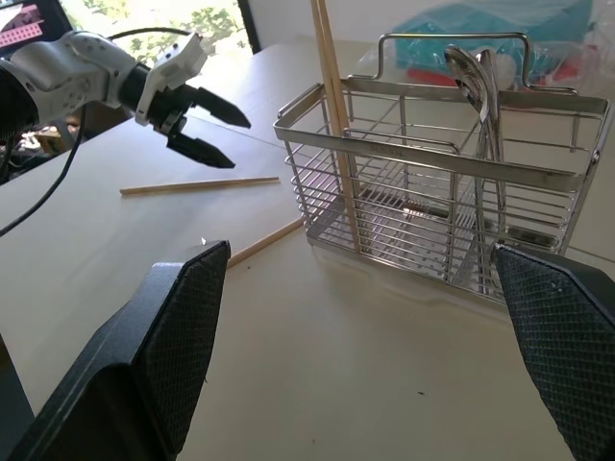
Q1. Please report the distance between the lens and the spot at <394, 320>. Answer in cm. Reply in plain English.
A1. The camera sees the spot at <394, 320> at a depth of 30.4cm.

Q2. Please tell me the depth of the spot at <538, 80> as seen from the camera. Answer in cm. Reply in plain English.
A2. Measured from the camera, the spot at <538, 80> is 47.9cm away.

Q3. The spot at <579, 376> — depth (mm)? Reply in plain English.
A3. The spot at <579, 376> sits 68mm from the camera.

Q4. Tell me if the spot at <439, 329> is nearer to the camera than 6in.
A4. no

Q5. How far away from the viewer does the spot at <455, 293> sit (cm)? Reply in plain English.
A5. From where the picture was taken, the spot at <455, 293> is about 30.9cm away.

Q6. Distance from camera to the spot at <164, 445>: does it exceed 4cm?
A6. yes

